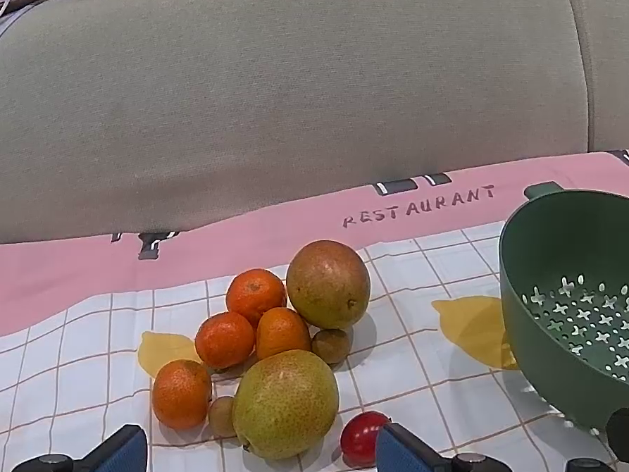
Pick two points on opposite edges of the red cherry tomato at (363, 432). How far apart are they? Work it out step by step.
True size ≈ 3.6 cm
Edges: (351, 466), (371, 411)
Size in the image = √((371 − 351)² + (466 − 411)²) = 59 px
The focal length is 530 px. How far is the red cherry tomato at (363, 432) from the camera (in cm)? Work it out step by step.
Depth = focal length × true size / size in the image = 530 × 3.6 / 59 = 32.3 cm
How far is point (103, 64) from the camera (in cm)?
51.0
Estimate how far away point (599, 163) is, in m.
0.512
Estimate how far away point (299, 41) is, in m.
0.507
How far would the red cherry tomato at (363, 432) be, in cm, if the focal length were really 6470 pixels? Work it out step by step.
Depth = focal length × true size / size in the image = 6470 × 3.6 / 59 = 394.8 cm
